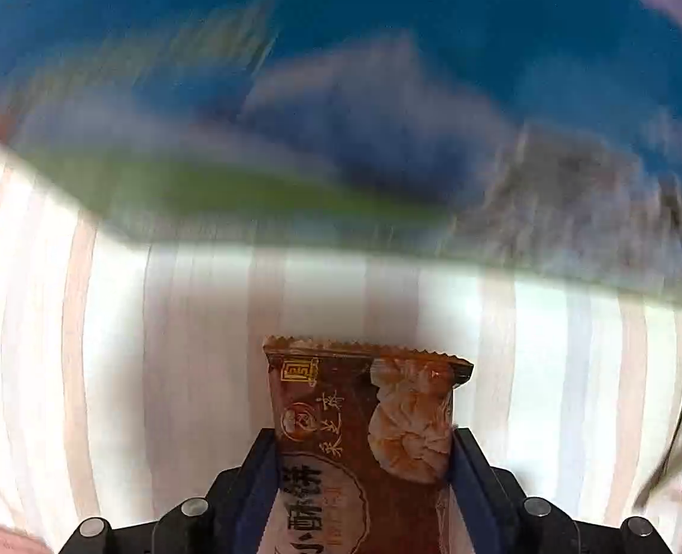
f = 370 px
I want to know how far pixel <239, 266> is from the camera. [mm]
Estimated at 120 millimeters.
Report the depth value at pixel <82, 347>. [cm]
Somewhere near 11.6 centimeters.
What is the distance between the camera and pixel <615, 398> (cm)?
The depth is 10.8 centimeters.
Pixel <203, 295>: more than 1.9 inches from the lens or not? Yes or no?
Yes.
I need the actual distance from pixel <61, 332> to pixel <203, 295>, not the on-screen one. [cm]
That's roughly 6.9 centimeters.
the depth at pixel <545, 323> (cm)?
11.6 centimeters or so.
